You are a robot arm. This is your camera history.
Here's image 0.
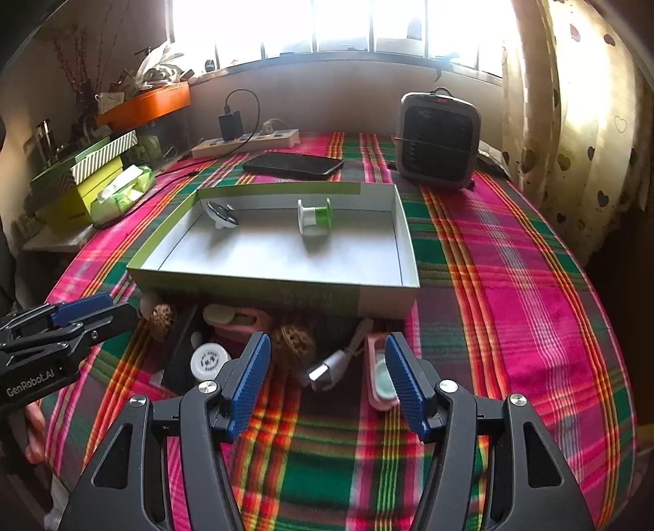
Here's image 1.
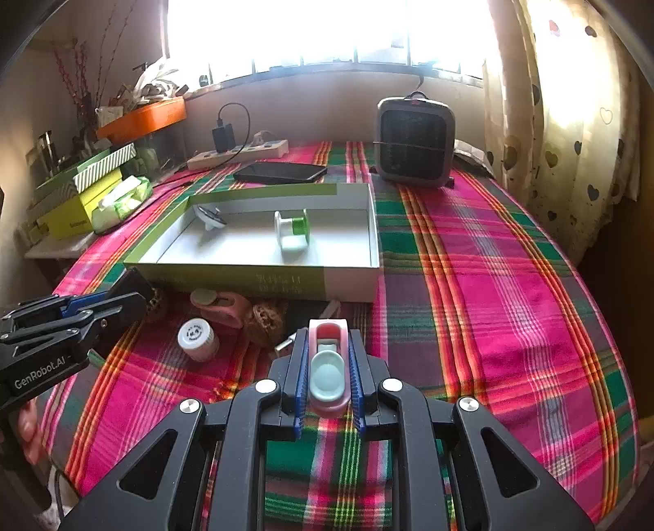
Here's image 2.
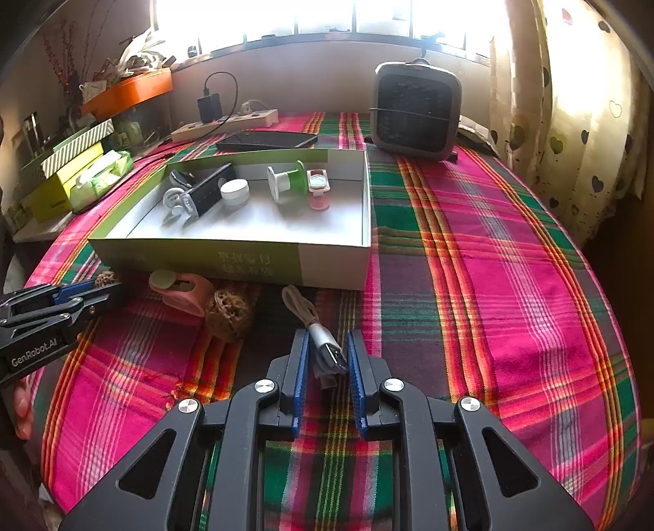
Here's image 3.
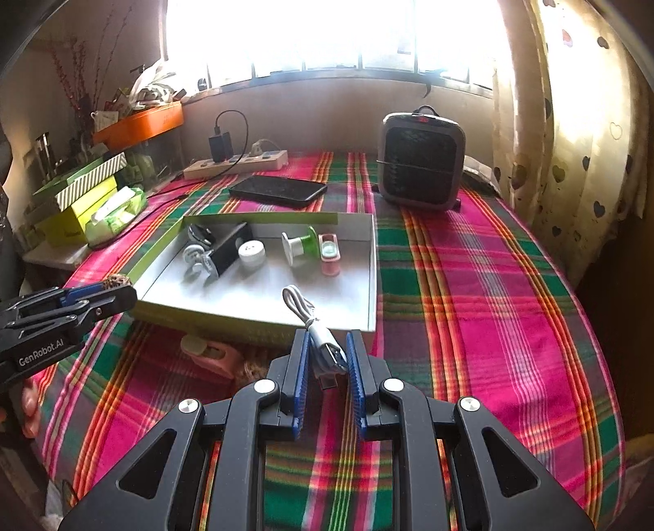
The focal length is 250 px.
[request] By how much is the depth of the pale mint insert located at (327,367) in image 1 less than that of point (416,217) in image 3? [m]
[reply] 0.217 m
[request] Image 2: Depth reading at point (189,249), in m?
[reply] Approximately 0.140 m
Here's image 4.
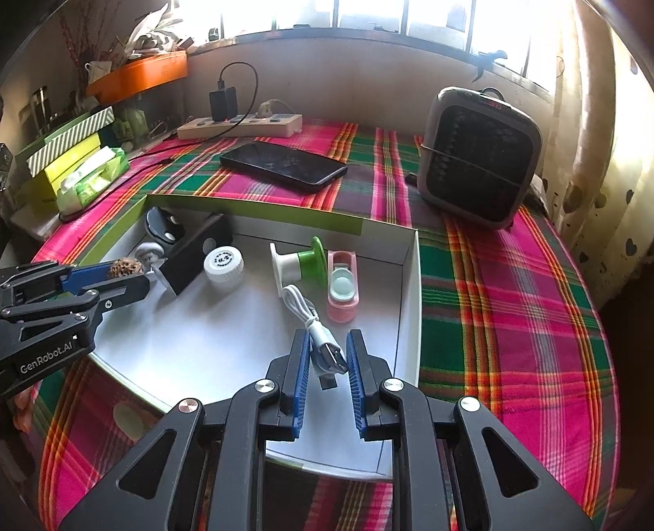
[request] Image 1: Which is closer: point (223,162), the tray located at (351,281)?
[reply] The tray located at (351,281)
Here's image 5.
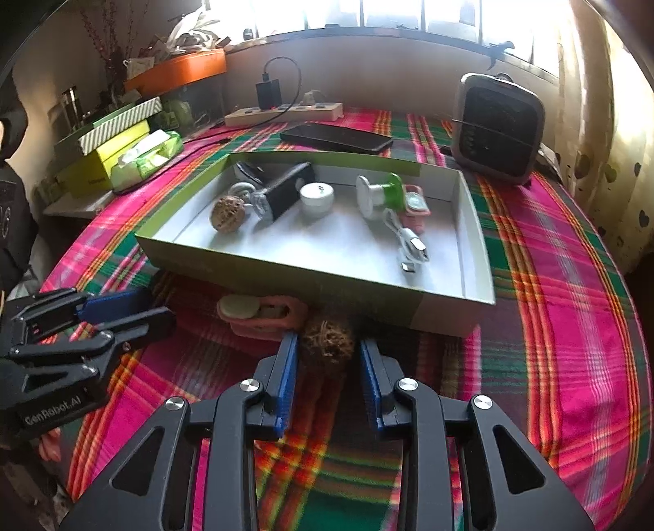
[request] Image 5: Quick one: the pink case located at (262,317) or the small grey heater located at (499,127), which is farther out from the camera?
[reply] The small grey heater
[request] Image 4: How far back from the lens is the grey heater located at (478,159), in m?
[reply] Approximately 0.182 m
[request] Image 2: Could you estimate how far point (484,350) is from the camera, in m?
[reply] Approximately 0.120 m
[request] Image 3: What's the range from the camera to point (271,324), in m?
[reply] Approximately 0.156 m
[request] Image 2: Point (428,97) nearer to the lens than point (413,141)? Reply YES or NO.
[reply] YES
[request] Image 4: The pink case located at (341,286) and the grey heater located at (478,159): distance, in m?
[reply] Approximately 0.177 m
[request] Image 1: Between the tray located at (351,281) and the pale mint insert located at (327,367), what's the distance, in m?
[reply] Approximately 0.084 m
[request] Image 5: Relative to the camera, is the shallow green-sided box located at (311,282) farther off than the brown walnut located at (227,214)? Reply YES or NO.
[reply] NO
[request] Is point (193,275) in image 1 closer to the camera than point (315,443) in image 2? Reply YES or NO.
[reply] NO
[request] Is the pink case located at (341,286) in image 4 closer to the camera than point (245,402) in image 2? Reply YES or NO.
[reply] NO
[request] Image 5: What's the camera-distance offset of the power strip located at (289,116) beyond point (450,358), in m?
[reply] Approximately 0.301 m
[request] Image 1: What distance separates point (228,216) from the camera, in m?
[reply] Approximately 0.305 m
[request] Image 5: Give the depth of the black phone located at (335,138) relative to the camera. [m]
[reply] Approximately 0.309 m
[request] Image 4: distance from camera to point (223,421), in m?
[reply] Approximately 0.063 m
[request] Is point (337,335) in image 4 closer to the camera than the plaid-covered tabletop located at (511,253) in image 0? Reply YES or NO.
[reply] YES
